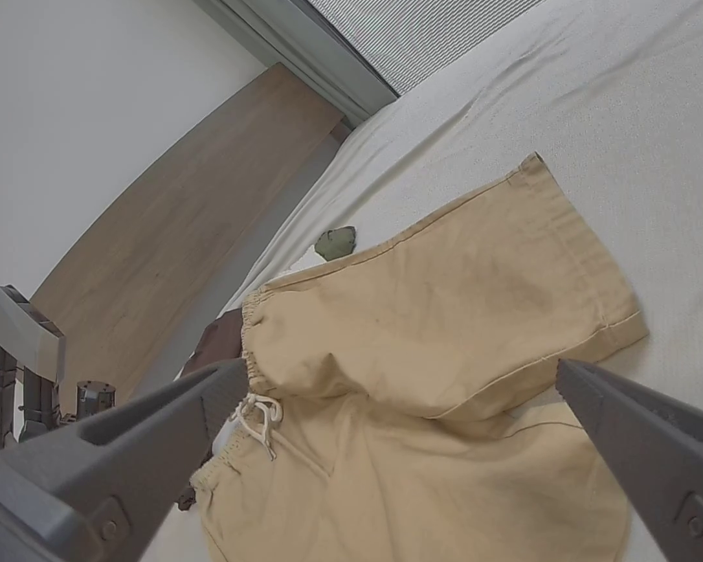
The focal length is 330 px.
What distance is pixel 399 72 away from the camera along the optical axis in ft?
3.885

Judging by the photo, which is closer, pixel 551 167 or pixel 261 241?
pixel 551 167

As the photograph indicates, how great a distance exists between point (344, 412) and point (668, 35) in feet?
1.733

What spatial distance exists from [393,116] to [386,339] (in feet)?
2.934

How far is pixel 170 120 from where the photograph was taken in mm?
1085

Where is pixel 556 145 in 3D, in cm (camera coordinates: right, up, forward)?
(20.9, 13.1, 28.3)

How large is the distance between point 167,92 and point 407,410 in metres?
1.370

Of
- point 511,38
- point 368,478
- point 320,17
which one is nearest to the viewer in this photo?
point 368,478

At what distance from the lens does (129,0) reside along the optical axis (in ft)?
3.182

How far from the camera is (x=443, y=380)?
217 millimetres

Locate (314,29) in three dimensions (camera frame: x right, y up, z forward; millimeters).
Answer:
(-172, 945, 1062)

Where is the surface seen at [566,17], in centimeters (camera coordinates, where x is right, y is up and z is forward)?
(41.0, 49.0, 43.0)

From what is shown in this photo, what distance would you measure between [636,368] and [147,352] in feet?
3.636

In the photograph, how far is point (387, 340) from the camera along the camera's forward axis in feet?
1.120

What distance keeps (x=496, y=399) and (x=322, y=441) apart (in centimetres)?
19.9

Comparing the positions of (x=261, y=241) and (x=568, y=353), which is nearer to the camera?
(x=568, y=353)

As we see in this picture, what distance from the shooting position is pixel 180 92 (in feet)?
3.621

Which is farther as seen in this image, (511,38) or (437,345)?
(511,38)

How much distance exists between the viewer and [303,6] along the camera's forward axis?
3.454ft

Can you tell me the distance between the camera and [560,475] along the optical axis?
0.392 feet

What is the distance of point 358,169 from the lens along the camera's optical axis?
2.851 ft

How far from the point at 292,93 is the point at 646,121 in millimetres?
1360

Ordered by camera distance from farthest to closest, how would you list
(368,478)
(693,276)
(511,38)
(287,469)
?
1. (511,38)
2. (287,469)
3. (368,478)
4. (693,276)
